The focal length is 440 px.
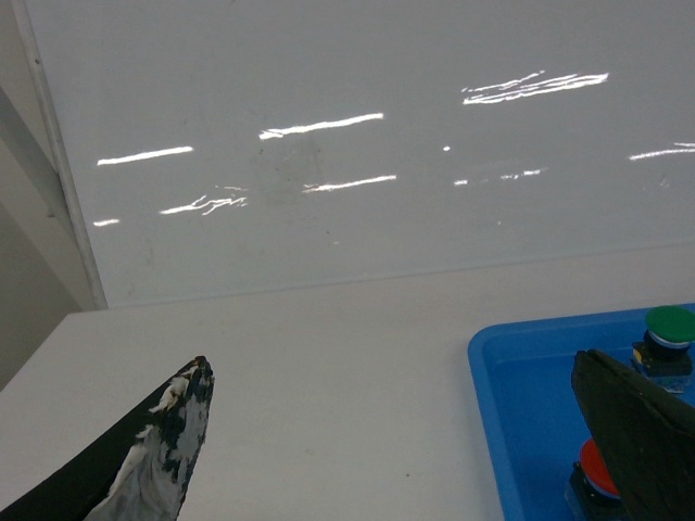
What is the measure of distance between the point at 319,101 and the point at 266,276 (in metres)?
0.25

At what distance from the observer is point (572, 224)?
21.83 inches

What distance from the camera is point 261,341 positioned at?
0.54 m

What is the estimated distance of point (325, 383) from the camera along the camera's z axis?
18.16 inches

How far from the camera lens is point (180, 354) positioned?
543 millimetres

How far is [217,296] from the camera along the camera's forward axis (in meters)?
0.64

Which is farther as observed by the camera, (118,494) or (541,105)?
(541,105)

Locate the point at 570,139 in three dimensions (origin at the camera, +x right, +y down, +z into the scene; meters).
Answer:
(0.259, -0.161, 0.530)

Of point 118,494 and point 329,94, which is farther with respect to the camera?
point 329,94

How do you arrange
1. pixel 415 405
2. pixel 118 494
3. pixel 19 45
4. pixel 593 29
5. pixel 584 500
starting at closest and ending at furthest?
pixel 118 494 < pixel 584 500 < pixel 415 405 < pixel 593 29 < pixel 19 45

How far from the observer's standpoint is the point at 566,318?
0.43 m

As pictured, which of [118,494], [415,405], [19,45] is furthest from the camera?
[19,45]

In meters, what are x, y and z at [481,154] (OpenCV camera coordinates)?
(0.154, -0.146, 0.547)

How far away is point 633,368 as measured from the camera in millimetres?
374

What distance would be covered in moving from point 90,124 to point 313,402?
494mm

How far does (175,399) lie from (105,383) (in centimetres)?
53.5

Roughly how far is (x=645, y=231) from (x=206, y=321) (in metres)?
0.58

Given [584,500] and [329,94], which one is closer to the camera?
[584,500]

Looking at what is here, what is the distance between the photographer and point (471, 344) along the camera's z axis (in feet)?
1.38

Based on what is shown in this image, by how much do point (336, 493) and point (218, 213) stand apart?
403mm

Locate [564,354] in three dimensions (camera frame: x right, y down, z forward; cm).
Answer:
(20.1, 8.2, 42.5)

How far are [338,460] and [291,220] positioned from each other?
1.072 feet

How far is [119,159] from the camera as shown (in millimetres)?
607
